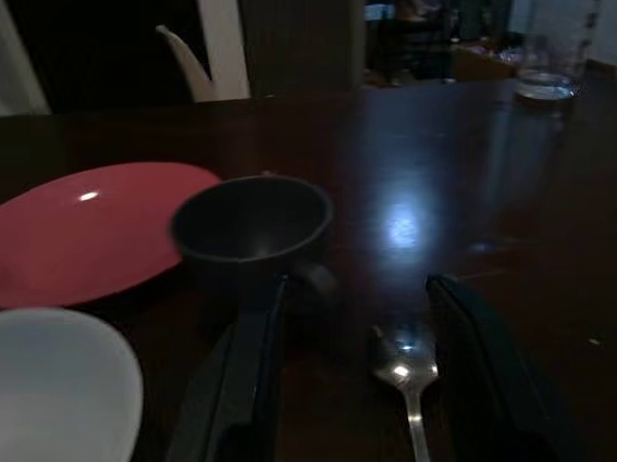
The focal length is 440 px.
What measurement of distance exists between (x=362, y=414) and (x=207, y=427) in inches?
5.84

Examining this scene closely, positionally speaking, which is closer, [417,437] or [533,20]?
[417,437]

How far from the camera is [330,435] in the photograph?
19.0 centimetres

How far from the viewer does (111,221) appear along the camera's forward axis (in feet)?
1.176

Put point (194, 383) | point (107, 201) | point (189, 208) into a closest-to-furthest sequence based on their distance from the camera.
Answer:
point (194, 383)
point (189, 208)
point (107, 201)

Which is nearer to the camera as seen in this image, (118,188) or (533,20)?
(118,188)

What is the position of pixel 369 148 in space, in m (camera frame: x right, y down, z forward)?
(0.065, -0.088, 0.466)

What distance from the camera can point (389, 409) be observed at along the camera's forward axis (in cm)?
19.9

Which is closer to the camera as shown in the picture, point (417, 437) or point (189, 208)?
point (417, 437)

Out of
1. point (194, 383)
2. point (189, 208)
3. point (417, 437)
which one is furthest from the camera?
point (189, 208)

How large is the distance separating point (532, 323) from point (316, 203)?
141 mm

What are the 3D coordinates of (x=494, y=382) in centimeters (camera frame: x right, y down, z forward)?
(3.1, 2.5, 7.2)

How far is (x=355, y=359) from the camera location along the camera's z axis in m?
0.225

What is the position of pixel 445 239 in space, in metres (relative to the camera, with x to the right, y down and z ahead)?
(0.099, 0.006, 0.317)

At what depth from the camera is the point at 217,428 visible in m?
0.065

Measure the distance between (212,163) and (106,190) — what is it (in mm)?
109

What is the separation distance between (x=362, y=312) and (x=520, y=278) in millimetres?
104

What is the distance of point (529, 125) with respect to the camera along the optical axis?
1.625ft

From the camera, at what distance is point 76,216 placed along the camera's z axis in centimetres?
36.8

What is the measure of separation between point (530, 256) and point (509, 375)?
248 mm

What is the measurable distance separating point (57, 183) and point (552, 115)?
535 millimetres

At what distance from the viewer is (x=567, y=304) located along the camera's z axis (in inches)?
9.97

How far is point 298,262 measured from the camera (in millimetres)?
217
